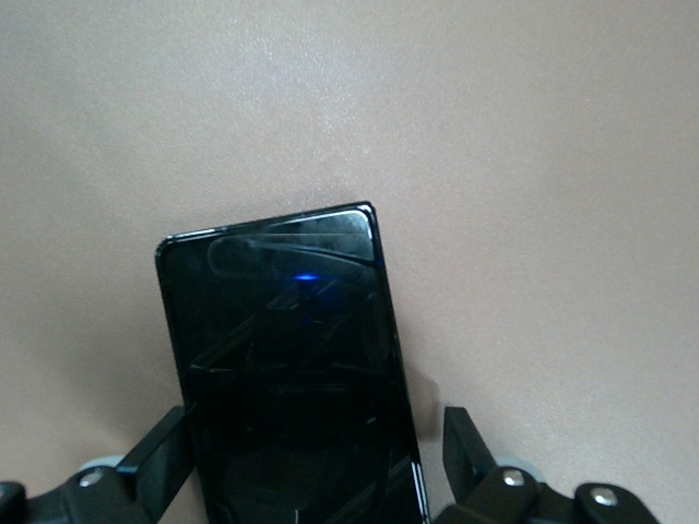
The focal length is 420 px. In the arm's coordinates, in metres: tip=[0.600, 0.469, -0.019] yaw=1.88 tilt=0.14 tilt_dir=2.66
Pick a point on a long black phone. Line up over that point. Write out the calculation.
Long black phone: pixel (291, 360)
Going straight down, the gripper lands at: (324, 417)
Gap right in the image ≈ -0.011 m
Gap up in the image ≈ 0.031 m
Image right, in the arm's axes = (cos(yaw), sin(yaw)) = (cos(1.88), sin(1.88)) = (-0.304, 0.953)
Image up, in the arm's axes = (-sin(yaw), cos(yaw)) = (-0.953, -0.304)
Move = gap right × image right + gap up × image up = -0.011 × (-0.304, 0.953) + 0.031 × (-0.953, -0.304) = (-0.026, -0.020) m
Target = tip + move = (0.600, 0.469) + (-0.026, -0.020) = (0.574, 0.449) m
Length of the move = √((-0.026)² + (-0.020)²) = 0.033 m
Lined up before the move (within 0.02 m)? 0.033 ≥ 0.02, so no
